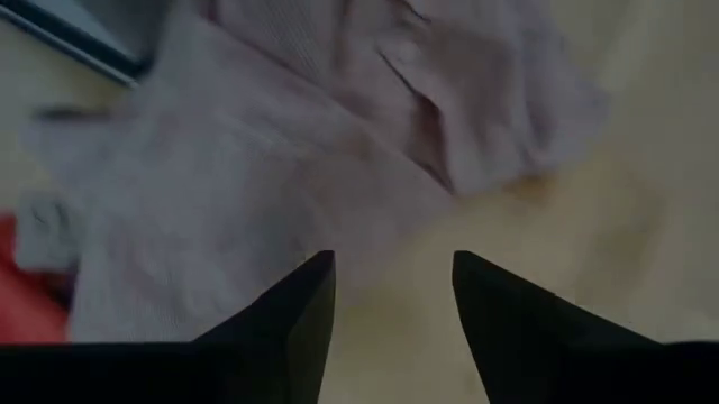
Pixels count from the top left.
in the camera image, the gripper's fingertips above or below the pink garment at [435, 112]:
below
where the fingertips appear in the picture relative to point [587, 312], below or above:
above
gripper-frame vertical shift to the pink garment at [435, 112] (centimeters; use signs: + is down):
-2.8
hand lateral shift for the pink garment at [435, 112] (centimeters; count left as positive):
-4.4
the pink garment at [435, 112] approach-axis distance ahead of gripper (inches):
7.3
